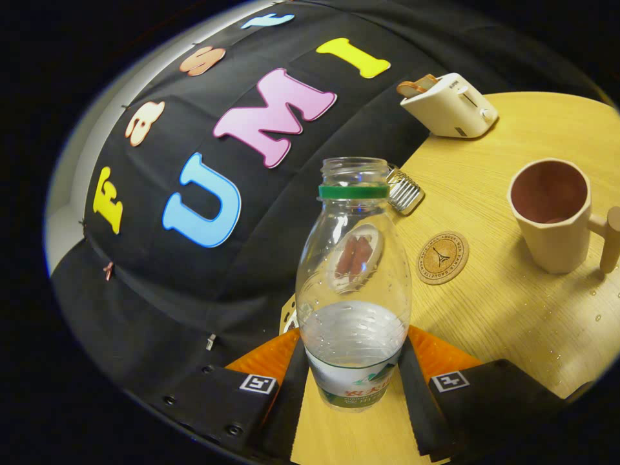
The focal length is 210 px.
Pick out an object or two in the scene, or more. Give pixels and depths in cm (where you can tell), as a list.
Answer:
- cup [551, 216]
- uncapped bottle [354, 284]: 8.4 cm
- coaster [442, 258]: 27.2 cm

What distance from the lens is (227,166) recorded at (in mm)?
639

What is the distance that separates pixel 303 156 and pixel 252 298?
634 mm

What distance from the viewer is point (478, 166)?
301mm

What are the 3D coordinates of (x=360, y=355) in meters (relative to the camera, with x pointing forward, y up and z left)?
(0.084, -0.069, -0.021)

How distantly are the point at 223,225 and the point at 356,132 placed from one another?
22.09 inches

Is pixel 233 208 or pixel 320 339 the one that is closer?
pixel 320 339

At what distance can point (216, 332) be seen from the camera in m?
0.84

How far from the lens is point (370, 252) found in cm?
8.4

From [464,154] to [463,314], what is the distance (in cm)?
41.0

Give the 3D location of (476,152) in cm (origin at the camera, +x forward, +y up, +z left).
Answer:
(32.4, 21.4, -34.7)

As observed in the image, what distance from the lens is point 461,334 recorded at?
0.17 m

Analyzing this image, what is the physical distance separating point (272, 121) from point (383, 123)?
36.7 centimetres

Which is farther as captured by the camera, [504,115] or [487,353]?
[504,115]

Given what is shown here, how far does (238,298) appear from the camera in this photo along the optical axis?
2.636ft

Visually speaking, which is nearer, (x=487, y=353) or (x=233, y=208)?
(x=487, y=353)

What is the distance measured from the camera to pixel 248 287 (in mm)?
780

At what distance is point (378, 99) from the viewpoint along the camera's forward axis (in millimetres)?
570
